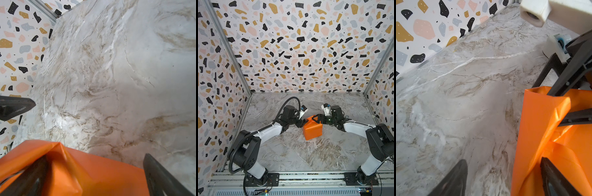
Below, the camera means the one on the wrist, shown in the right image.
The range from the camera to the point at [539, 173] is 8.8 cm.
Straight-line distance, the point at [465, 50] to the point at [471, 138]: 29.1 cm.
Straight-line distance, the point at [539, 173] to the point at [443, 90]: 29.9 cm.
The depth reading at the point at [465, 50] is 40.2 cm.
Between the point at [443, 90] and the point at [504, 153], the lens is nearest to the point at [504, 153].
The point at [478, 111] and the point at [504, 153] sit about 10.9 cm from each other.
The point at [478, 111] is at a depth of 27.1 cm.
